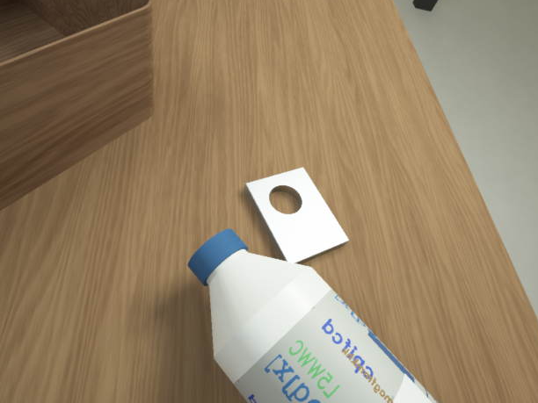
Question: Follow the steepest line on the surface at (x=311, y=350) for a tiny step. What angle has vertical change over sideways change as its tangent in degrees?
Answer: 14 deg

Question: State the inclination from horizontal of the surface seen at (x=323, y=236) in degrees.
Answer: 0 deg

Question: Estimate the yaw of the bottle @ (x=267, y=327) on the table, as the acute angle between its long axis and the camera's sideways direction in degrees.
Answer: 47 deg

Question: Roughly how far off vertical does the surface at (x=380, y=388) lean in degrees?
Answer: 84 deg

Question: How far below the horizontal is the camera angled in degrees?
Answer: 55 deg

